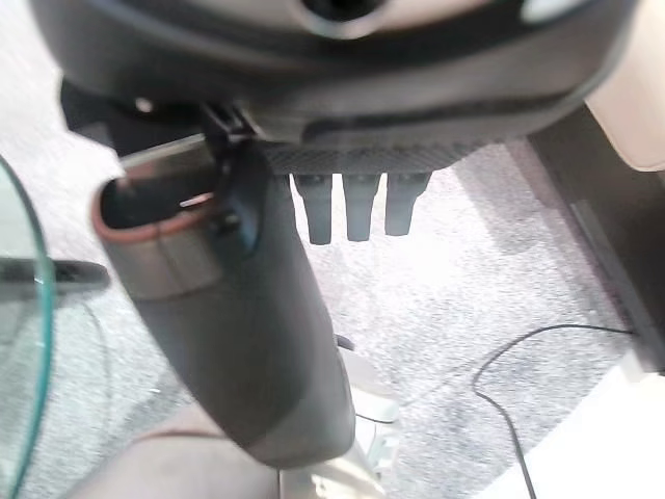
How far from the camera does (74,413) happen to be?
0.516 m

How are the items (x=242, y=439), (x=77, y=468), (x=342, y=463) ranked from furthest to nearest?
(x=77, y=468) > (x=342, y=463) > (x=242, y=439)

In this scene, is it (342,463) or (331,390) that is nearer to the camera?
(331,390)

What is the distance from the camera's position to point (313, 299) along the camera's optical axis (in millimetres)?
77

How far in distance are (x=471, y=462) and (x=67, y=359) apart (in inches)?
28.21

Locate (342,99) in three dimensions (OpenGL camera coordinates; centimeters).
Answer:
(0.2, 2.4, -4.7)

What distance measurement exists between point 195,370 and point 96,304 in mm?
613

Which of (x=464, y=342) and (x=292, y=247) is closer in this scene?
(x=292, y=247)

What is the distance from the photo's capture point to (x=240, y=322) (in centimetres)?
6.3

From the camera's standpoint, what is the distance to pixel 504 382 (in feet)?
1.836

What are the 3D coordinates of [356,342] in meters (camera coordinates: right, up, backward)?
(0.046, -0.146, -0.555)

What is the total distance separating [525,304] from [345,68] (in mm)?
653

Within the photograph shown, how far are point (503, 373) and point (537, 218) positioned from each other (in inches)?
11.85

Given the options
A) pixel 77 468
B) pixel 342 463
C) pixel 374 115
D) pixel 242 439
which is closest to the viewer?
pixel 374 115

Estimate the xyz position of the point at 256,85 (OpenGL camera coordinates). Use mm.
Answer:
(-11, 25, -45)

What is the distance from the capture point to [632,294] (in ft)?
1.855

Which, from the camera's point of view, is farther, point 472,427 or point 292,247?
point 472,427

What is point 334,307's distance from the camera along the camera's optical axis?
0.561m

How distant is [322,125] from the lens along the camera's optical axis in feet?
0.170

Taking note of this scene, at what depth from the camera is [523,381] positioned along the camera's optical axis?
1.843 feet

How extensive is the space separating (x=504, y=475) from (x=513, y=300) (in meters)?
0.304

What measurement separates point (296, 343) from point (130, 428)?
0.606 m

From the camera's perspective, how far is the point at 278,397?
7.9 centimetres
